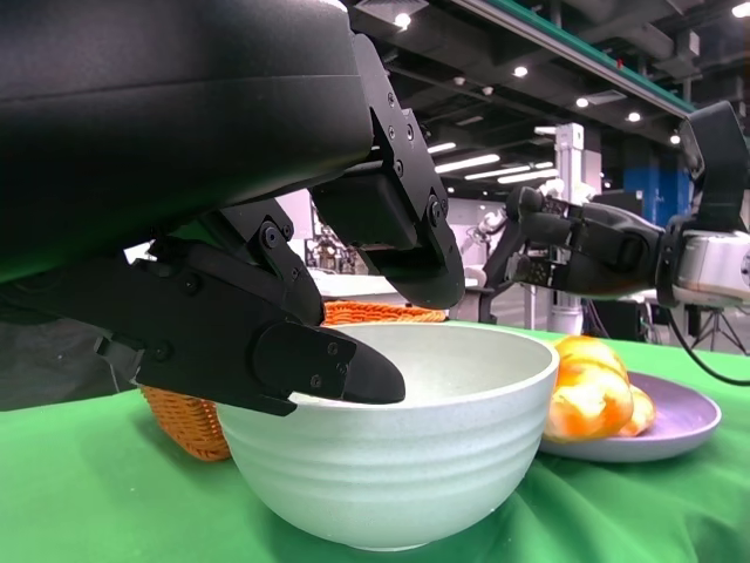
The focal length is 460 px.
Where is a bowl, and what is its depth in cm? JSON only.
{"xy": [397, 446], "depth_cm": 17.6}
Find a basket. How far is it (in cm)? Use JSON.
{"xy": [189, 424], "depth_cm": 33.1}
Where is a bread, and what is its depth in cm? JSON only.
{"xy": [592, 393], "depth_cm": 29.8}
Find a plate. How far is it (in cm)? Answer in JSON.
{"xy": [667, 424], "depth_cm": 37.0}
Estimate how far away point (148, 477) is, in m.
0.316
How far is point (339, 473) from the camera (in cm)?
18.1
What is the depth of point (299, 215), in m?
1.479
